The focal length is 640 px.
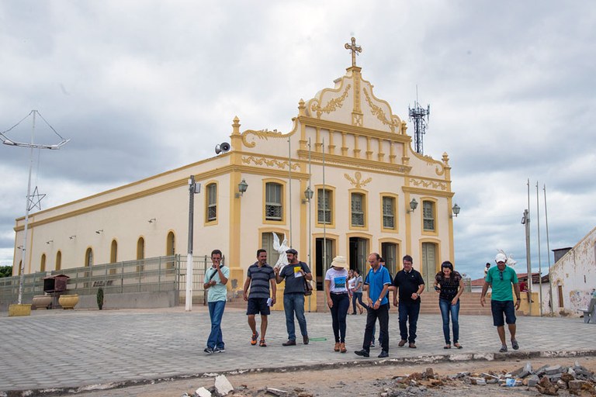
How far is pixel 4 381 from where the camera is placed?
26.0 ft

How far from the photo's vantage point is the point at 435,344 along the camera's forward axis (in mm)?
12109

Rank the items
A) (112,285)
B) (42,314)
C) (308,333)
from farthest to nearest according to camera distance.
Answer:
(112,285) → (42,314) → (308,333)

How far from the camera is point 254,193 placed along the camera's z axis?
2759 centimetres

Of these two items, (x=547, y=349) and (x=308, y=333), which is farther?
(x=308, y=333)

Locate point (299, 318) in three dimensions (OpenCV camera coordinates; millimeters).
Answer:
(35, 2192, 11727)

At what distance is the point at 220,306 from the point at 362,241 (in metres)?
21.0

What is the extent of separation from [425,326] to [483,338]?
3284 millimetres

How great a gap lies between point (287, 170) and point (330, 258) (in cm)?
459

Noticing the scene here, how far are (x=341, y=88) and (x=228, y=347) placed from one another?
849 inches

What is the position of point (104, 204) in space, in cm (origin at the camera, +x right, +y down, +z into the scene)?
(-1104, 33, 3656)

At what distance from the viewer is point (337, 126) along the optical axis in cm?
3048

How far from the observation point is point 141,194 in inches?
1305

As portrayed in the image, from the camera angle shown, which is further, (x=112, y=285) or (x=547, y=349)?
(x=112, y=285)

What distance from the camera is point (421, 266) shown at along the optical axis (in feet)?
106

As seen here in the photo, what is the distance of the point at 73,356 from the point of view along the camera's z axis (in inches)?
404

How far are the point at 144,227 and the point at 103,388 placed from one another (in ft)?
84.7

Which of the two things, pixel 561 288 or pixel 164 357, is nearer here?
pixel 164 357

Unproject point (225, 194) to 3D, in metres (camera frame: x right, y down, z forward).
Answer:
(-3.10, -0.18, 27.39)

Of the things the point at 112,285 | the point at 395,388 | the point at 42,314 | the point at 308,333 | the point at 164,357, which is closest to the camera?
the point at 395,388

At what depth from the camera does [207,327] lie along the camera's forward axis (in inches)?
598

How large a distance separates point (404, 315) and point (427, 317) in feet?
33.0

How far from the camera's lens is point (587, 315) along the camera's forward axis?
790 inches
